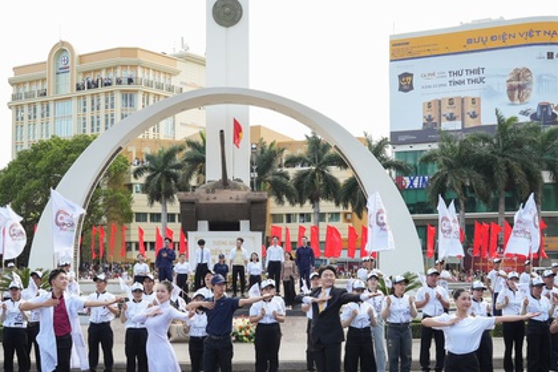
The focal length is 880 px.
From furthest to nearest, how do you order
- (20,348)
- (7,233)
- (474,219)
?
(474,219) > (7,233) > (20,348)

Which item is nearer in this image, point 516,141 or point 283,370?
point 283,370

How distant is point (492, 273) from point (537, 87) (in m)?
51.0

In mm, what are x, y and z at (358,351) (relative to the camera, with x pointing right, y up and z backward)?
(1052, -2203, -11762)

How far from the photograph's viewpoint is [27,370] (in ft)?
41.5

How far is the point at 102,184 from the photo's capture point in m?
67.5

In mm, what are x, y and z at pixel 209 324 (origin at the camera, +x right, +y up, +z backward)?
(-864, -1721, -10879)

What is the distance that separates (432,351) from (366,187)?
10638 millimetres

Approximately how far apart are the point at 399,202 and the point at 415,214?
4403 cm

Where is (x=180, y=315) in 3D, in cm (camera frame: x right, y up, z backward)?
(-113, -148, -1004)

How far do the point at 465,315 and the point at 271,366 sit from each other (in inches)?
156

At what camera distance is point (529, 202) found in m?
22.2

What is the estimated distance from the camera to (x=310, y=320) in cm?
1302

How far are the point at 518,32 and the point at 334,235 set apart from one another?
4147cm

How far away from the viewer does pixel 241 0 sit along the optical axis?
115ft

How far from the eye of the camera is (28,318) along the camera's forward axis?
12.0 m

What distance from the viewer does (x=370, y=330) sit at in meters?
11.8

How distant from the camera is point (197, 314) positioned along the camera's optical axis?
11.5 m

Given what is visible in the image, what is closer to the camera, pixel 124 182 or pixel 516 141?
pixel 516 141

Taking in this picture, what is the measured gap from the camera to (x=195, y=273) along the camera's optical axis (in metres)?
24.8

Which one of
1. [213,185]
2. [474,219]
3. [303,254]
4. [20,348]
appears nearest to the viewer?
[20,348]

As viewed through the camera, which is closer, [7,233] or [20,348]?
[20,348]

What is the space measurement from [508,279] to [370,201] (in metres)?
5.41
